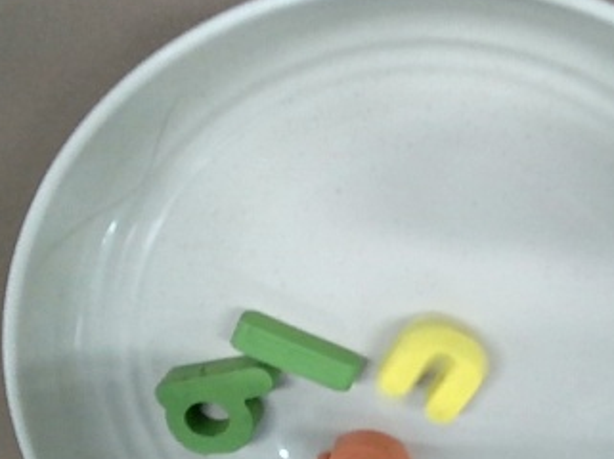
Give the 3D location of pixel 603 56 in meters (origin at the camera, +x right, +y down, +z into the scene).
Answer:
(0.060, -0.035, 0.145)

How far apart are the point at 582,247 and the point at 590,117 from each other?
0.03 meters

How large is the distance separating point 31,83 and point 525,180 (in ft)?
0.38

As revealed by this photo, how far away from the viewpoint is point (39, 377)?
0.615 feet

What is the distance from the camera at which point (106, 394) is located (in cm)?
19.8

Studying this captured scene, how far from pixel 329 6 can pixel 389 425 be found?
108mm

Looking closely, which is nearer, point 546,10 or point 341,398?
point 546,10

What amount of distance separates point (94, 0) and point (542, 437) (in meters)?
0.15

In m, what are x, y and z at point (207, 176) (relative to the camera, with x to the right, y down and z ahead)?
(-0.022, -0.012, 0.180)

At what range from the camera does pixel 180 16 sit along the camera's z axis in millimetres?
176

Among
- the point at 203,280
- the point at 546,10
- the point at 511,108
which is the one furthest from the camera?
the point at 203,280

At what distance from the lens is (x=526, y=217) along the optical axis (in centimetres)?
17.1

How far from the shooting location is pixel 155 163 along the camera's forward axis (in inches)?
6.89

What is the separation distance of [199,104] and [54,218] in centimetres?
4.0

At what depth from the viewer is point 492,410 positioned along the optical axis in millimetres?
188

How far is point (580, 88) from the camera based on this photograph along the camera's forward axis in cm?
15.4

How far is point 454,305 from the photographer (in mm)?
181

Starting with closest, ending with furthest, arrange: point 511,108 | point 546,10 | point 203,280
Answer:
point 546,10, point 511,108, point 203,280

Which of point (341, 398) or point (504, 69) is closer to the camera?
point (504, 69)

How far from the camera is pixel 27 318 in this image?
18.0 cm

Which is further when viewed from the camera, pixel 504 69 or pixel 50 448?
pixel 50 448

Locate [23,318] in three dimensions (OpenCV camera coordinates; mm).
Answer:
(-63, 21, 179)

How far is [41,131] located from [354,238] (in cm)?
7.9
